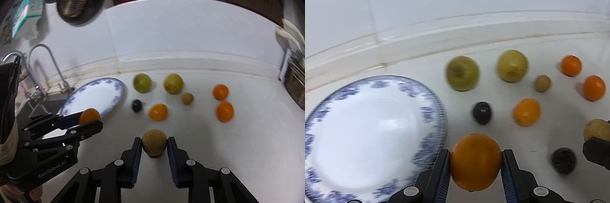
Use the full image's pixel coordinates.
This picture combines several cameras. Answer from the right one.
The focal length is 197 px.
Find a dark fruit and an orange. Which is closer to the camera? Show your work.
Dark fruit: at (564, 160), depth ≈ 18.0 cm
Orange: at (475, 162), depth ≈ 10.2 cm
Comparison: 10.2 < 18.0
Answer: orange
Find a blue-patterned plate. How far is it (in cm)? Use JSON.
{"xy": [328, 131], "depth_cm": 21.3}
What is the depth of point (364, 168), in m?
0.183
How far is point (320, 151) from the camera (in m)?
0.190
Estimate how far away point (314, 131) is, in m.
0.205
